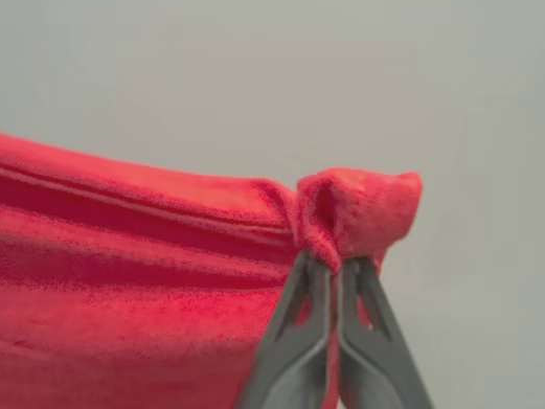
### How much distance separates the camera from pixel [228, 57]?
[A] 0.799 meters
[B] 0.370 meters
[B] 0.370 meters

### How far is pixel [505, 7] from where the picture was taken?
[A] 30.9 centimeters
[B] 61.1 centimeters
[A] 30.9 centimeters

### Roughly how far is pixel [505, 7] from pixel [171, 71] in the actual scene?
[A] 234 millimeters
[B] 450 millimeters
[A] 234 millimeters

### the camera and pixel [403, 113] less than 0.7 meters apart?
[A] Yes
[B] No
[A] Yes

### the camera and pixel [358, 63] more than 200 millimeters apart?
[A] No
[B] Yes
[B] Yes

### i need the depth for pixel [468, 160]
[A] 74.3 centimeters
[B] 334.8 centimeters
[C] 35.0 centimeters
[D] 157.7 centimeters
[C] 35.0 centimeters

